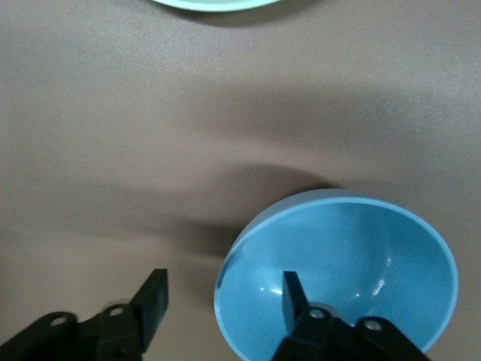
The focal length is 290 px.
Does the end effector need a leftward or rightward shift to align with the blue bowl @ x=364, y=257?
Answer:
right
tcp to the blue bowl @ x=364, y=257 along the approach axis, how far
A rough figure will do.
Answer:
4 cm more.
